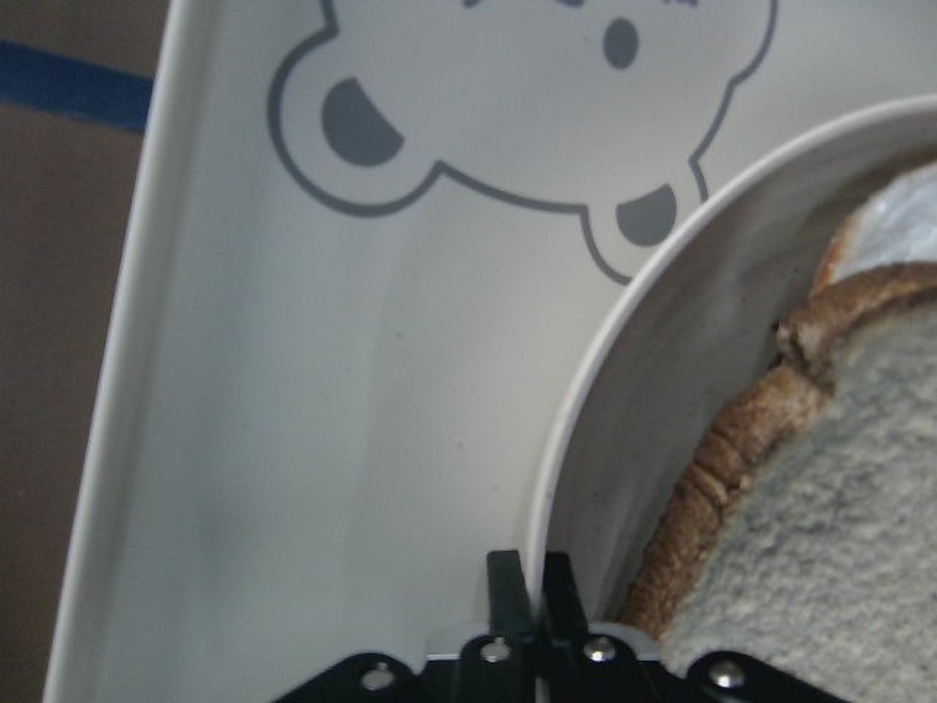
The planar move that aligns the end effector with the bread at [792, 552] is six centimetres right and one centimetre up.
The bread at [792, 552] appears at a camera distance of sixteen centimetres.
